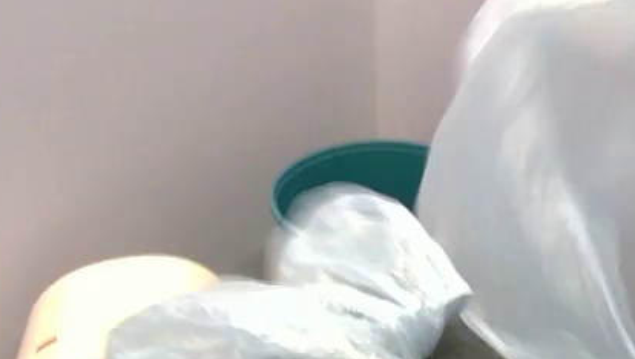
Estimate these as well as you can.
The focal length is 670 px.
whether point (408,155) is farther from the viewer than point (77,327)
Yep
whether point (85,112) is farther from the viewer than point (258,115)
Nope
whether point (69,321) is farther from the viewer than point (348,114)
Nope
